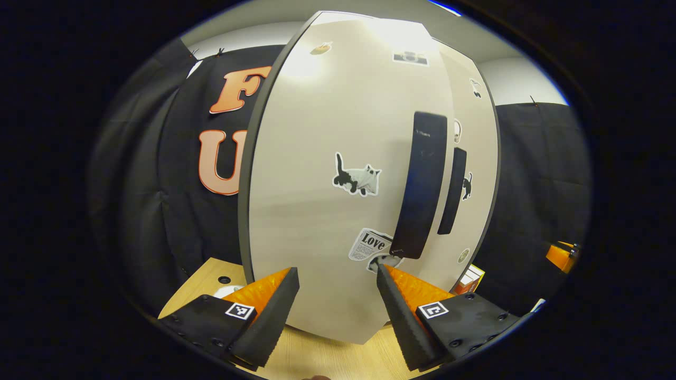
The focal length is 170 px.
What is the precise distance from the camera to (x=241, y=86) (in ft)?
1.731

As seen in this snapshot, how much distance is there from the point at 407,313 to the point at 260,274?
268mm

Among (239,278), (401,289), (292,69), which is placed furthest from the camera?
(239,278)

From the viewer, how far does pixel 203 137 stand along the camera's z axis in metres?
0.535

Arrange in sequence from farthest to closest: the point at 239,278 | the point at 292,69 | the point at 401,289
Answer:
the point at 239,278 → the point at 292,69 → the point at 401,289

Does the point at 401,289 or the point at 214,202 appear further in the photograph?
the point at 214,202

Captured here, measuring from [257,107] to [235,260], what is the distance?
0.850m

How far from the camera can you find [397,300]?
0.269ft

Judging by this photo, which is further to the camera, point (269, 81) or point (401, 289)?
point (269, 81)

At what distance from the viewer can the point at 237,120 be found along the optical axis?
0.559 m

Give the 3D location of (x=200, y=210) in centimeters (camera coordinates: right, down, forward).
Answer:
(-66.2, 10.1, 60.8)

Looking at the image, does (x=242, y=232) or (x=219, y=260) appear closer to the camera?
(x=242, y=232)

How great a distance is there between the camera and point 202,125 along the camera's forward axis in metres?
0.527

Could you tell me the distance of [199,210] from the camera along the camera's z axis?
607 millimetres

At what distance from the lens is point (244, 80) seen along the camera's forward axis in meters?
0.524

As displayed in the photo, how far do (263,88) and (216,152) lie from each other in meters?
0.536

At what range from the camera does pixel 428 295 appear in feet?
0.267

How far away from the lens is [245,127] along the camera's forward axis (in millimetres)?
571

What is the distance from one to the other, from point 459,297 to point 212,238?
935 millimetres

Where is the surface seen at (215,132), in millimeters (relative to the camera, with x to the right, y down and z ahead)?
(-528, -294, 543)

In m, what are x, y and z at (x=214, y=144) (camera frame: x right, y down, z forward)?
(-0.529, -0.230, 0.555)

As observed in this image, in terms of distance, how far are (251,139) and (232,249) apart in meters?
0.742
